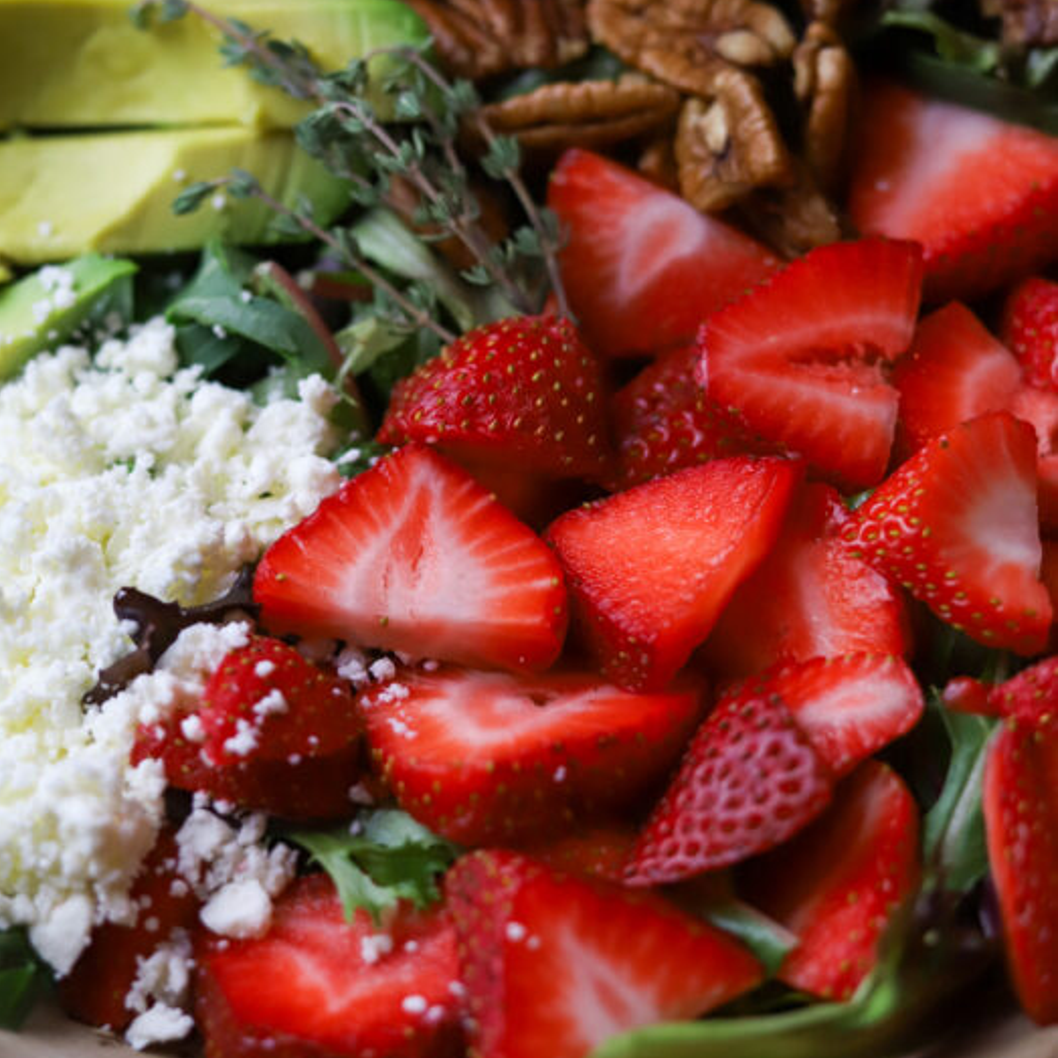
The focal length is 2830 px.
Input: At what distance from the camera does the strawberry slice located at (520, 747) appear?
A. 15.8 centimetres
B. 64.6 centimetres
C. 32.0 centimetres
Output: C
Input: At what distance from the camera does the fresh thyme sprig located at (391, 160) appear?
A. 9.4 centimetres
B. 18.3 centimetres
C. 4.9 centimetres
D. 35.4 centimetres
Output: D
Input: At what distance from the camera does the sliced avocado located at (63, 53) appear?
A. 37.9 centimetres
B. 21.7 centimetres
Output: A
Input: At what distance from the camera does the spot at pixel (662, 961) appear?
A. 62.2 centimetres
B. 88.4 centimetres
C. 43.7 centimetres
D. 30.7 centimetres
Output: D
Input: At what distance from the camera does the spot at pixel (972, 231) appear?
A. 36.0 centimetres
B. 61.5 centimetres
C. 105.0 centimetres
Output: A
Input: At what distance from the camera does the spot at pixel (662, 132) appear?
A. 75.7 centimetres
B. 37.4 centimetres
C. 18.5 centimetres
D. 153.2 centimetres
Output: B
